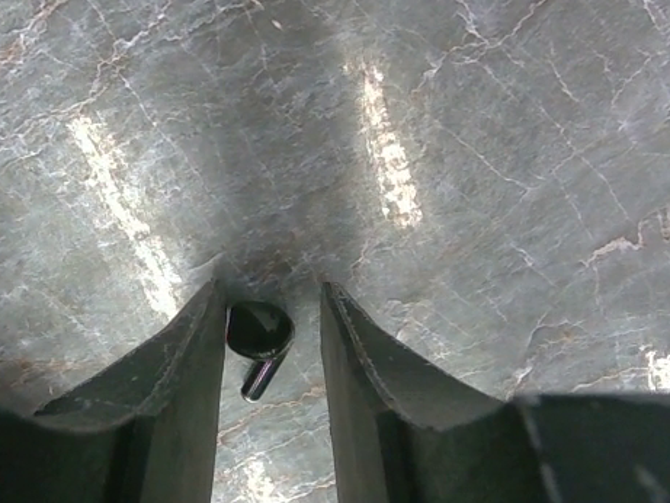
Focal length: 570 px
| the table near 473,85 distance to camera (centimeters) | 13.6 |
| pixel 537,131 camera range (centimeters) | 14.2 |
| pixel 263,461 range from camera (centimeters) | 17.4 |
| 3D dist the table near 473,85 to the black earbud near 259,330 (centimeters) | 8.2 |
